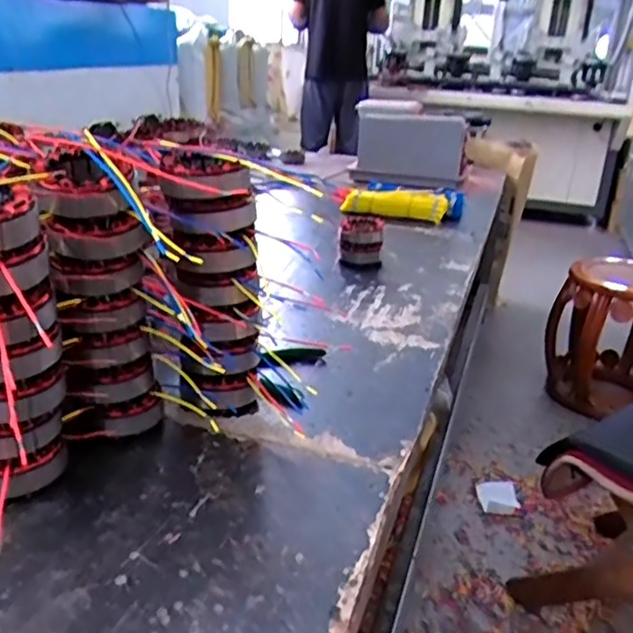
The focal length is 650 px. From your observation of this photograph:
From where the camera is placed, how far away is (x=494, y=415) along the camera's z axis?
1.738m

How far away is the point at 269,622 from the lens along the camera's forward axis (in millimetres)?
455

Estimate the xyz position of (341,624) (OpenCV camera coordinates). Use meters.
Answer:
(0.017, 0.215, 0.455)

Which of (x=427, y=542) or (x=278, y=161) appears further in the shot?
(x=278, y=161)

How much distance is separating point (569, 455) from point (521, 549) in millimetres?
430

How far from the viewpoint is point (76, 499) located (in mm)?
570

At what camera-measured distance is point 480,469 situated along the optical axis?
153.3 centimetres

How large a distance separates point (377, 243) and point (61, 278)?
2.333 ft

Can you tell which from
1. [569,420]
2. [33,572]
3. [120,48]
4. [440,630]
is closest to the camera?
[33,572]

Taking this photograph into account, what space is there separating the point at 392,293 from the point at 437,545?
54.6 cm

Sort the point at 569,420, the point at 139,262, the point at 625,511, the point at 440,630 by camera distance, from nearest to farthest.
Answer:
the point at 139,262
the point at 625,511
the point at 440,630
the point at 569,420

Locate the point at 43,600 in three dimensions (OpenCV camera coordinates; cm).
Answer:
(-19.5, 20.3, 46.6)

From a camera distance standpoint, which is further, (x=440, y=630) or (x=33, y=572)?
(x=440, y=630)

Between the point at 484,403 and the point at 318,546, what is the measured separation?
1.316m

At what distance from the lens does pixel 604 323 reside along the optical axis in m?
1.717

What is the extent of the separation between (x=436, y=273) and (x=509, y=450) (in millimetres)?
656

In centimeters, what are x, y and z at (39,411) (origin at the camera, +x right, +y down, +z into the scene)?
(-23.0, 7.8, 54.1)

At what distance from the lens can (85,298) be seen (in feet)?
1.939

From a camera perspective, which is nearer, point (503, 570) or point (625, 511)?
point (625, 511)

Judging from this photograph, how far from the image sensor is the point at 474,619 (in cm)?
114.6

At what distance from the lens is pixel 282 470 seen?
0.626m

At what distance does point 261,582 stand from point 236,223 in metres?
0.345

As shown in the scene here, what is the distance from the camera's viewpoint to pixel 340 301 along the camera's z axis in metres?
1.044
